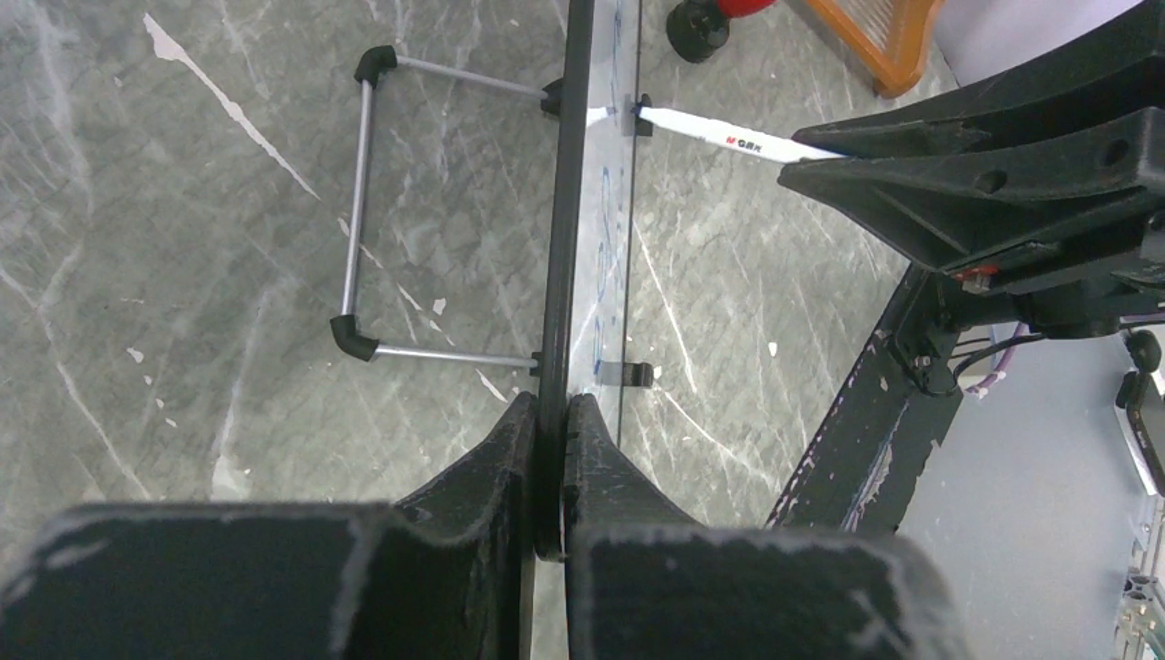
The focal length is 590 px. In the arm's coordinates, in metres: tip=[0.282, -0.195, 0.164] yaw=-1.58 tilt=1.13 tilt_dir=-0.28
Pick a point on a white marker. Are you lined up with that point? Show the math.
White marker: pixel (738, 138)
Spot straight below the gripper: (403, 415)
Error right in the picture ≈ 0.098 m
Error up in the picture ≈ 0.113 m
Picture right, in the arm's axes = (cos(yaw), sin(yaw)) = (cos(-1.58), sin(-1.58)) = (-0.009, -1.000)
Picture up, in the arm's axes = (-sin(yaw), cos(yaw)) = (1.000, -0.009)
Move = error right × picture right + error up × picture up = 0.098 × (-0.009, -1.000) + 0.113 × (1.000, -0.009) = (0.112, -0.099) m
Goal = tip + move = (0.282, -0.195) + (0.112, -0.099) = (0.394, -0.294) m
Distance to move = √(0.112² + (-0.099)²) = 0.149 m
Lined up (within 0.02 m)? 0.149 ≥ 0.02, so no
